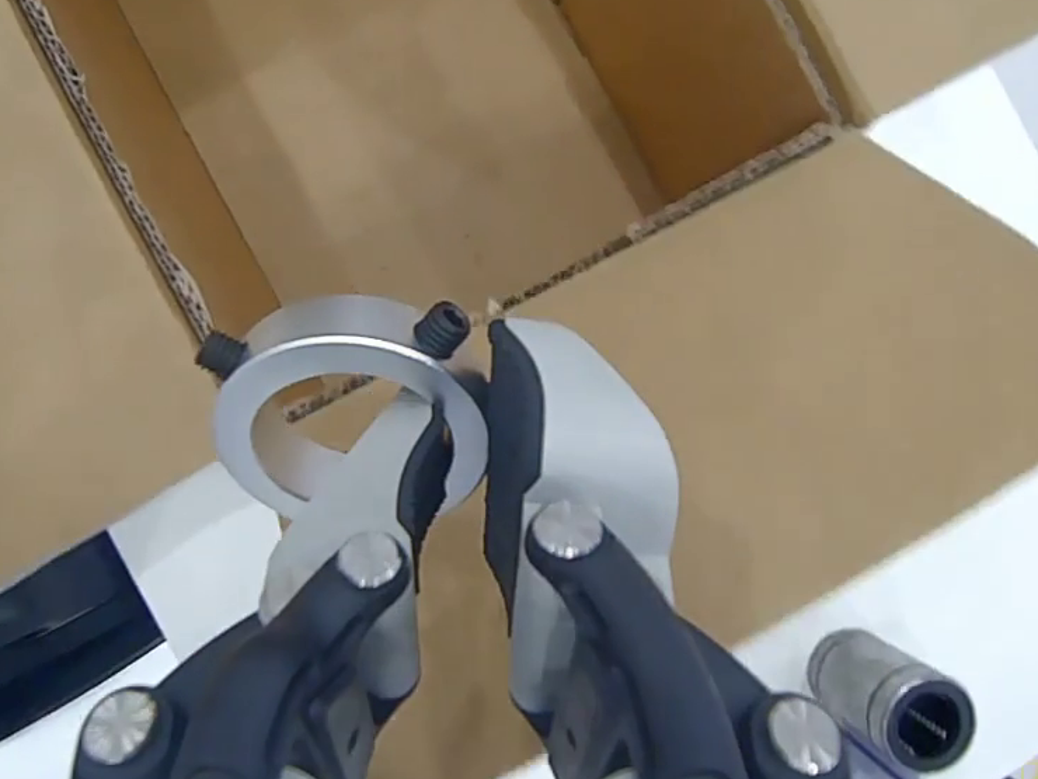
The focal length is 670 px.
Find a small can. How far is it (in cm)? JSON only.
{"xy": [878, 691], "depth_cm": 32.2}
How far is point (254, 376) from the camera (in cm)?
11.9
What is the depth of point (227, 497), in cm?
37.5
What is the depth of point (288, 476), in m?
0.137
